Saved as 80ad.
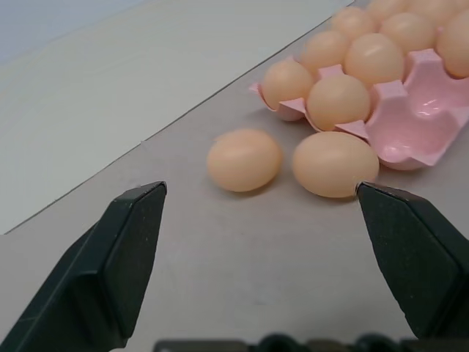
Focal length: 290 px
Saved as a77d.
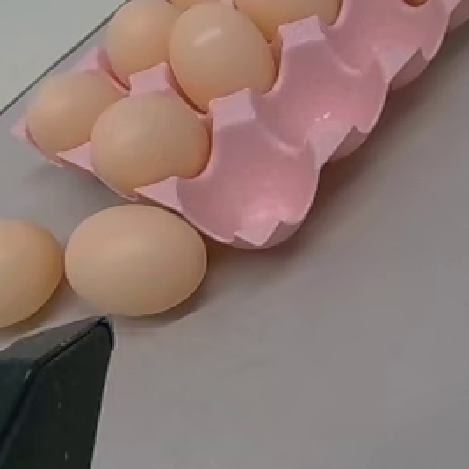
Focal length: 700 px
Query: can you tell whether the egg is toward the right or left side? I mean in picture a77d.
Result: left
